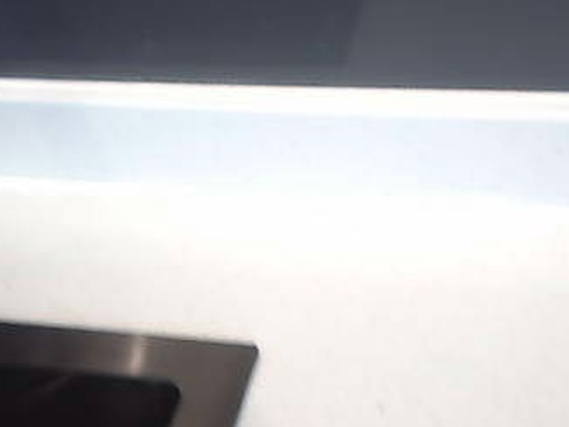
**What is the true 3D distance from the point at (271, 105) to the point at (11, 341)?
(A) 9.5 inches
(B) 6.1 inches**
B

**How far is the point at (101, 136) from where the picture was taken?
(A) 9.3 inches
(B) 15.6 inches**
B

**Give me the depth of the point at (11, 341).
(A) 13.2 inches
(B) 28.7 inches**
A

**Please report the distance between the lens and the point at (271, 105).
(A) 10.1 inches
(B) 4.9 inches
(C) 7.1 inches
(D) 14.5 inches**
D

**What depth would a depth sensor at the camera report for the point at (292, 311)?
(A) 21.1 inches
(B) 8.4 inches
(C) 13.3 inches**
C

**the depth at the point at (438, 77)?
(A) 8.7 inches
(B) 13.9 inches**
B

